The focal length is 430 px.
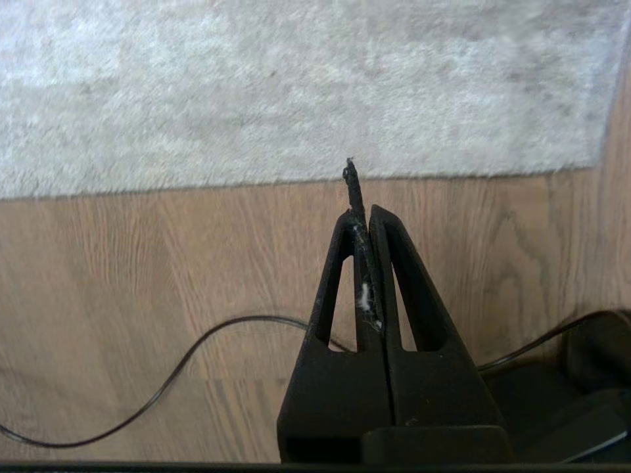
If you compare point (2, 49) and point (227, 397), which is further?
point (227, 397)

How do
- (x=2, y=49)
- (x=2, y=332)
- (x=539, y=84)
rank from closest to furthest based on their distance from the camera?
(x=539, y=84) < (x=2, y=49) < (x=2, y=332)

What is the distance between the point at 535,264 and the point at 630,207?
0.385ft

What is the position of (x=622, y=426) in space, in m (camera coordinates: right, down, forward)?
(0.245, 0.152, 0.326)

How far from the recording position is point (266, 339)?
0.56 meters

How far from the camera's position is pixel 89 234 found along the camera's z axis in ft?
1.70

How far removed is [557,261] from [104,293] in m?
0.56

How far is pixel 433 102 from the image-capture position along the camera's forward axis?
0.42 metres

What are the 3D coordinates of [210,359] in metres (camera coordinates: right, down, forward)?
(-0.141, 0.167, 0.581)

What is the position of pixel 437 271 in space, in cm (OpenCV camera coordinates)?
(14.7, 4.3, 50.8)

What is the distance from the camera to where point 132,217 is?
0.50 meters

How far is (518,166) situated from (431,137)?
9.5cm

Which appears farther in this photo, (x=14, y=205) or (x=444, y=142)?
(x=14, y=205)

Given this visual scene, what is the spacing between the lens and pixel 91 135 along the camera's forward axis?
0.46 meters

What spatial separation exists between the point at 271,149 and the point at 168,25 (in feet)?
0.49

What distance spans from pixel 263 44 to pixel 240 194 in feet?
0.52

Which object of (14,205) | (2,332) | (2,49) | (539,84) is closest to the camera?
(539,84)

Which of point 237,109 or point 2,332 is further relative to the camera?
point 2,332

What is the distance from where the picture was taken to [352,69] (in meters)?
0.41

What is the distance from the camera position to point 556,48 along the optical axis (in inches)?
15.21

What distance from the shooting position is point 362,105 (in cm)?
42.6

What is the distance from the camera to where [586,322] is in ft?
1.69

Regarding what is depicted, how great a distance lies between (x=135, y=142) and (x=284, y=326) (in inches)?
10.93
